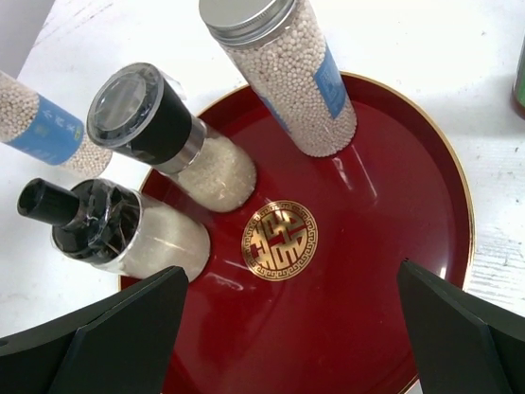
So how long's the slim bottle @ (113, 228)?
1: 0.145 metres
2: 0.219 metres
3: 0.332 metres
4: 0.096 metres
1: 0.145 metres
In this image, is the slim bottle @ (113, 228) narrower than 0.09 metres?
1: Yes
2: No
1: Yes
